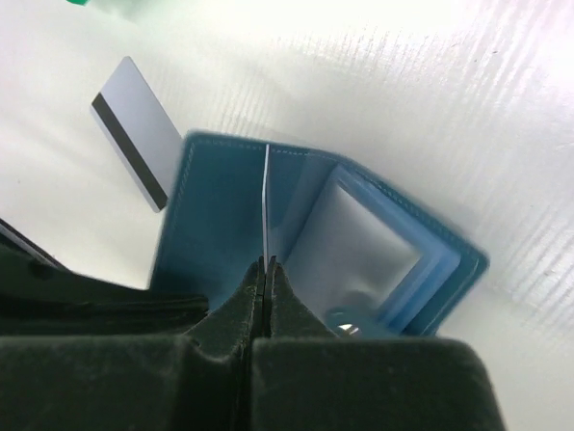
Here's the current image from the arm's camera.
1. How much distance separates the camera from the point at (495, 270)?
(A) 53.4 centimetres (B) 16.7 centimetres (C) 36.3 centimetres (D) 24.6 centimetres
B
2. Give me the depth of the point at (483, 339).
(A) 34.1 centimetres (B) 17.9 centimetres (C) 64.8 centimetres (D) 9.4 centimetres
B
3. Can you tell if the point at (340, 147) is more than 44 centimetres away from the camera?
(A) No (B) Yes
A
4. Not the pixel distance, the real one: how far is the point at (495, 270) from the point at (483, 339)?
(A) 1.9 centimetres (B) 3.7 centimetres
B
